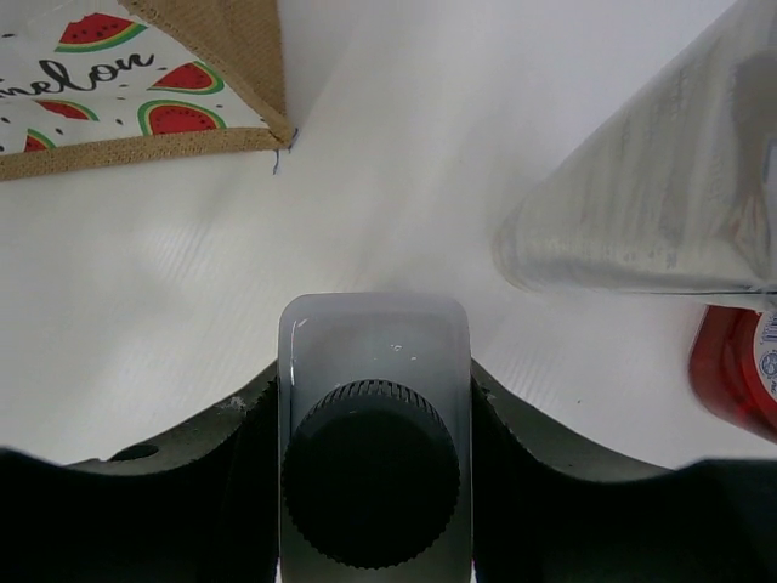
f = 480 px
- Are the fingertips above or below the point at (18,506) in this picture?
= above
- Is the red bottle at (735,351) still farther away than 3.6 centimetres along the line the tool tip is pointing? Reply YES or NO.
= YES
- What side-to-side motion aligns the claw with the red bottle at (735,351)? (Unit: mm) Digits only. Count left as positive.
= -174
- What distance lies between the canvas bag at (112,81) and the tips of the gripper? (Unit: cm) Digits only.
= 17.8
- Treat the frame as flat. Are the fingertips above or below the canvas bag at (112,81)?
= below
